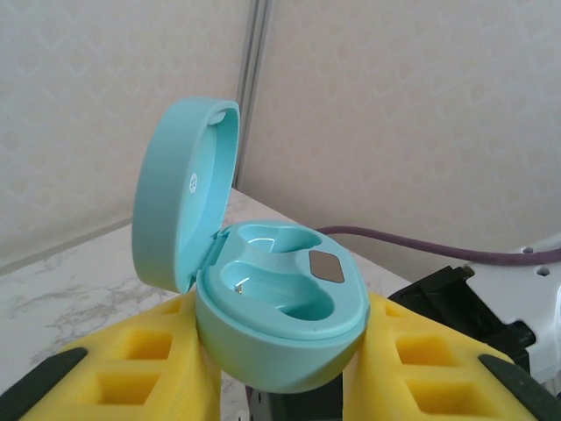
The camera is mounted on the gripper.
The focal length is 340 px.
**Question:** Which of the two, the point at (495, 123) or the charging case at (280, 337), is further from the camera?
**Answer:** The point at (495, 123) is more distant.

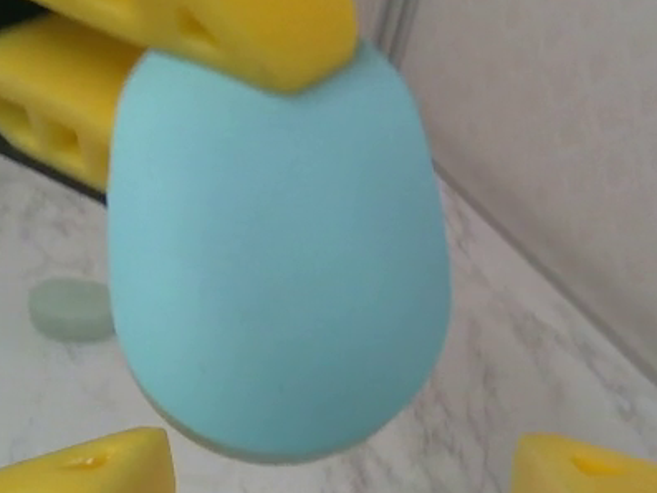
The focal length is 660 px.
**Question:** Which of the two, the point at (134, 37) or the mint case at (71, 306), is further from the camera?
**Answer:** The mint case at (71, 306) is more distant.

